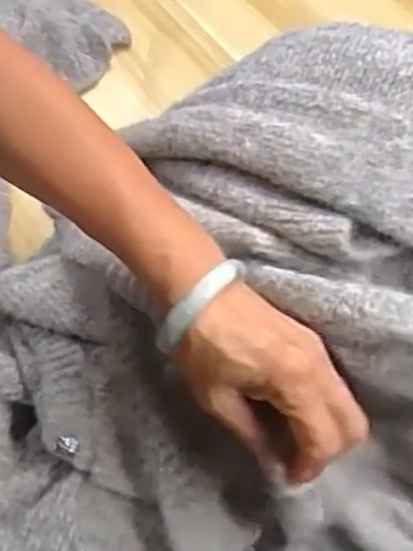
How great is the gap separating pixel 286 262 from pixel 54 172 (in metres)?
0.15

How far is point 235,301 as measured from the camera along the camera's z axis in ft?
1.29

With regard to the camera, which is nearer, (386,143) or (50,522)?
(386,143)

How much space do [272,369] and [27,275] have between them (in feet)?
0.80

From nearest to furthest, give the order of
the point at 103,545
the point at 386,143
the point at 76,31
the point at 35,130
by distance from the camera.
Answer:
1. the point at 35,130
2. the point at 386,143
3. the point at 103,545
4. the point at 76,31

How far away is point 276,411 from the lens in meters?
0.40

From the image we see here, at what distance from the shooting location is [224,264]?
1.315 feet

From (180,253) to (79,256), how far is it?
130 millimetres

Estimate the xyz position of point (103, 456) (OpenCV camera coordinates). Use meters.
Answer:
(-0.073, 0.123, 0.479)

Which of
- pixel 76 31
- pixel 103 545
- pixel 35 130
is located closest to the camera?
pixel 35 130

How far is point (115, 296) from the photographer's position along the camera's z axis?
0.47 meters

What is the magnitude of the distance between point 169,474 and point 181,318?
0.13 m

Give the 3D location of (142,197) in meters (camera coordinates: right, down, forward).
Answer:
(-0.037, -0.046, 0.390)

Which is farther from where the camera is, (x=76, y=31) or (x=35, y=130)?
(x=76, y=31)

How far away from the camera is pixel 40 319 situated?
50.8 cm

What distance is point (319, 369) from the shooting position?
0.39m

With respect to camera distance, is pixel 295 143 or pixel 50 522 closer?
pixel 295 143

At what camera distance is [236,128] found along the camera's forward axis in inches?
17.49

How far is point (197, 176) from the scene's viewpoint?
1.512 feet

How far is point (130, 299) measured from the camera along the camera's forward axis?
0.46 meters

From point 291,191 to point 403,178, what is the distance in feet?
0.21

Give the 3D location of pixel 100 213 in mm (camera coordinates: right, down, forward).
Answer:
(-62, -36, 386)

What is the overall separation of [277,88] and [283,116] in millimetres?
26
